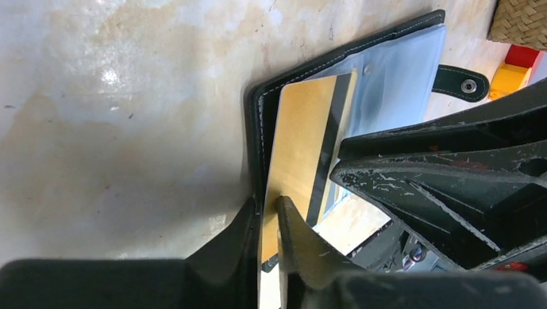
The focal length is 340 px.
<question>What's the camera depth reading for the spot at pixel (232, 135) in cm?</question>
<answer>12.7 cm</answer>
<question>Camera distance of the spot at pixel (234, 211) in cm?</question>
<answer>14.7 cm</answer>
<question>whats closer to the camera the spot at pixel (411, 70) or the spot at pixel (524, 40)</question>
<answer>the spot at pixel (411, 70)</answer>
<question>Depth estimate for the spot at pixel (143, 26), please. Give it in cm.</question>
<answer>8.6 cm</answer>
<question>Quick one: depth of the spot at pixel (208, 119) in cm?</question>
<answer>11.5 cm</answer>
<question>Where along the depth axis is the spot at pixel (162, 179), counting from the camera in cm?</question>
<answer>11.1 cm</answer>
<question>How much distance lies between the spot at pixel (234, 211) and the spot at pixel (143, 26), point to point in cm?</question>
<answer>8.5 cm</answer>
